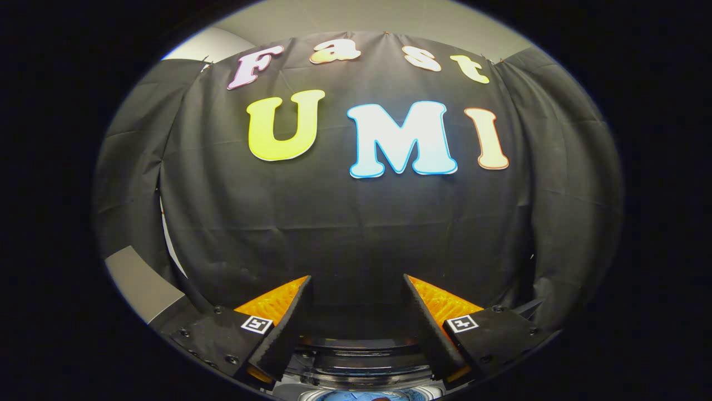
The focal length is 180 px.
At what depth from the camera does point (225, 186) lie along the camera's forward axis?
1.825 feet

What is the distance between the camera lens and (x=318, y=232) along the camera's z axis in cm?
60.1

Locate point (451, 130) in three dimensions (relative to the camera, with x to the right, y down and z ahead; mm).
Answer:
(316, -312, 527)

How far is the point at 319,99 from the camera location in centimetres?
55.0

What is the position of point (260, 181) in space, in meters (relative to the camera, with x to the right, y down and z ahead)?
(-0.363, -0.108, 0.579)

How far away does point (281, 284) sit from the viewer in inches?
24.78

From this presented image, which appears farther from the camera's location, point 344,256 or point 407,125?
point 344,256

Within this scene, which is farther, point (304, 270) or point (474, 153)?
point (304, 270)

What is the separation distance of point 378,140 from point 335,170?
0.580 ft

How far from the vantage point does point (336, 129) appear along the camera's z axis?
0.561 meters

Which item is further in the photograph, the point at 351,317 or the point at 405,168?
the point at 351,317

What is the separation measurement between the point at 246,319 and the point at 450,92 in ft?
2.781

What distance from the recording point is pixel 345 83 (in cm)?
53.8

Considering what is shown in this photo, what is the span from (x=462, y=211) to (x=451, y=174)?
14.8cm

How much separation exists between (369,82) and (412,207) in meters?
0.559

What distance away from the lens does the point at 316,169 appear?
57.7cm

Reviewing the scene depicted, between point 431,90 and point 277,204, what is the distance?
0.759m

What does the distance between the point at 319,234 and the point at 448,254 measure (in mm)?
464

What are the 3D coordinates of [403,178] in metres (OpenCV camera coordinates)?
(0.131, -0.106, 0.554)

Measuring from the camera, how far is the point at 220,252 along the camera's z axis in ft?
1.884

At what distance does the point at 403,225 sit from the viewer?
0.575 metres
